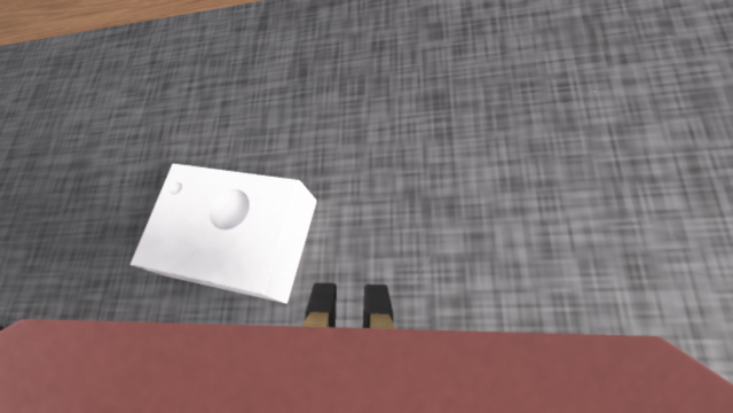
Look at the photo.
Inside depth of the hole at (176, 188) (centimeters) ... 0.5 centimetres
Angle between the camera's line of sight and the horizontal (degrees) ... 65°
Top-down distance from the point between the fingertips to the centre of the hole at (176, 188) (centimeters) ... 14.1 centimetres
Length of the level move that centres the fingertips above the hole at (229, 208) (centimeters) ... 10.4 centimetres
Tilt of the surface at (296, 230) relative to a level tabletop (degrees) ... 90°
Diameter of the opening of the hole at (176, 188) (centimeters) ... 0.8 centimetres
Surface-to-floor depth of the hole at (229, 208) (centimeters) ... 0.9 centimetres
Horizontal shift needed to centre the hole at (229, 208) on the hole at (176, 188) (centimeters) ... 3.9 centimetres
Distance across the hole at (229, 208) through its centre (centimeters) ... 2.4 centimetres
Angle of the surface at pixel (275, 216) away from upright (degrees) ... 90°
